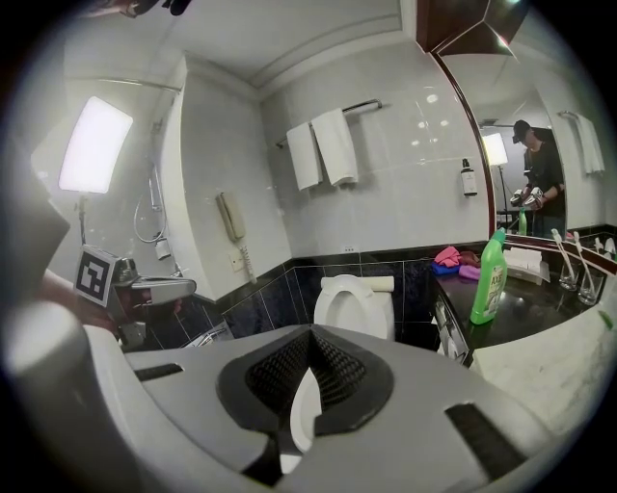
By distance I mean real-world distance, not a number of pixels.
Distance between pixel <364, 203> and pixel <401, 283> please 0.469 meters
Point to the toilet. It may not be in the frame, in which case answer 'none'. <354, 300>
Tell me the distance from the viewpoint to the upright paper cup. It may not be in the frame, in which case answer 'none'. none
How far are pixel <278, 147> and pixel <200, 299> from each other? 0.973 meters
